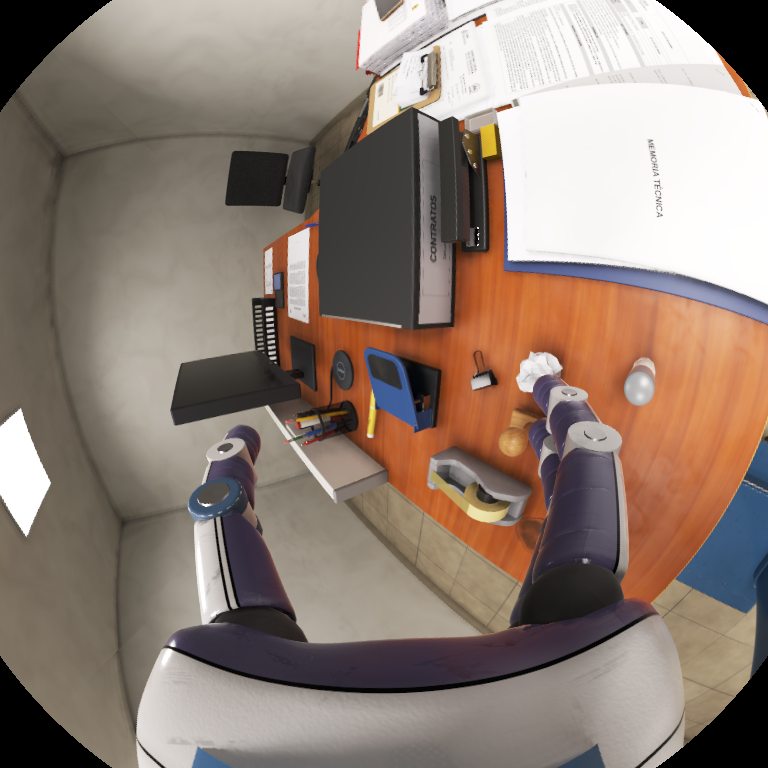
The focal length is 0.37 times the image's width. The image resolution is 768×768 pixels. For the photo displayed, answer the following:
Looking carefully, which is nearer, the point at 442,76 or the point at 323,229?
the point at 442,76

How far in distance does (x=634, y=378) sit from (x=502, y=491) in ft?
0.751

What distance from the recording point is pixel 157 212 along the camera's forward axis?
1541 millimetres

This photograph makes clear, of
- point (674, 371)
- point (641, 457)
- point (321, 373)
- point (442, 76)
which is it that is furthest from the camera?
point (321, 373)

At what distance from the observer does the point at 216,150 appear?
1.618 m

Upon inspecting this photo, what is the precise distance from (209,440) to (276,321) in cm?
200.1

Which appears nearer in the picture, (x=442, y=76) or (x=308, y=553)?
(x=442, y=76)

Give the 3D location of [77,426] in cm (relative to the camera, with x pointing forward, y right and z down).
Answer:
(149.7, -284.7, 39.5)

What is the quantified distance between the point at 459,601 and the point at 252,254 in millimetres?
3348

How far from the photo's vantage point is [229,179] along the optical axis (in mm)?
1430

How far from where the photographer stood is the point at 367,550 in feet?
7.169

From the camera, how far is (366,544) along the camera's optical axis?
7.386 ft

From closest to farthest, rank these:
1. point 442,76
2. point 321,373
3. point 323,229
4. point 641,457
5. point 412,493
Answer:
point 641,457, point 442,76, point 323,229, point 412,493, point 321,373

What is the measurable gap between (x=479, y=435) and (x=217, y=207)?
2.716m

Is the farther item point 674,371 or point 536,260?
point 536,260

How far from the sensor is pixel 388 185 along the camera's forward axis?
323 millimetres

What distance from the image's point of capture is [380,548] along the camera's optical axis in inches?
87.05

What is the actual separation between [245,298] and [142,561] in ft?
8.866

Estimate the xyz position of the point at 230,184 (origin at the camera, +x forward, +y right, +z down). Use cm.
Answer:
(145.5, -108.9, -141.5)

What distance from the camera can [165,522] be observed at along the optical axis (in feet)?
6.867

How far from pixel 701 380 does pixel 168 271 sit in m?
2.854

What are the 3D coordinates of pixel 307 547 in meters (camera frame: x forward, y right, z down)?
(2.168, -0.679, 1.451)

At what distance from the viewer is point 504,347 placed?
0.333 meters
